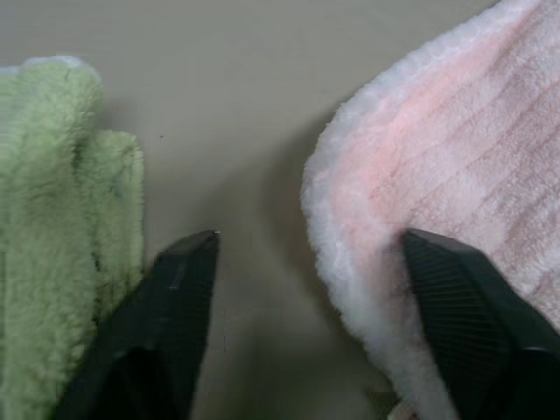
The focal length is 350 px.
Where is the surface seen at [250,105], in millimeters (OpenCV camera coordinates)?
(-12, -45, 144)

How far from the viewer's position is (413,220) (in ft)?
0.342

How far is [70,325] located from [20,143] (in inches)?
1.77

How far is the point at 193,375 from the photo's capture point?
0.077 m

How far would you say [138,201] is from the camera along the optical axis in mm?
118

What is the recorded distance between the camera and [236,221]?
0.379ft

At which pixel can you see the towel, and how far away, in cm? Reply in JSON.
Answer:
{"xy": [455, 157], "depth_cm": 11.2}

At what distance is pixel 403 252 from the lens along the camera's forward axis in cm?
9.7

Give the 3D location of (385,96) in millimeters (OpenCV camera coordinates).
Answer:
(32, -35, 105)

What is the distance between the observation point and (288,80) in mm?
150

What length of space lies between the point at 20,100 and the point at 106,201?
3.4cm

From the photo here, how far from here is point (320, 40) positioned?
16.3 cm

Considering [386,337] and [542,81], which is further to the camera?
[542,81]

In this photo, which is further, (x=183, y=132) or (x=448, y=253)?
(x=183, y=132)

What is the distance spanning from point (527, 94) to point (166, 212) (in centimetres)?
13.0

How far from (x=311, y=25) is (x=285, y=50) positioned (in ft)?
0.073

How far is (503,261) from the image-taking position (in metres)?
0.098

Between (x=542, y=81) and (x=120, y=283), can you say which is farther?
(x=542, y=81)
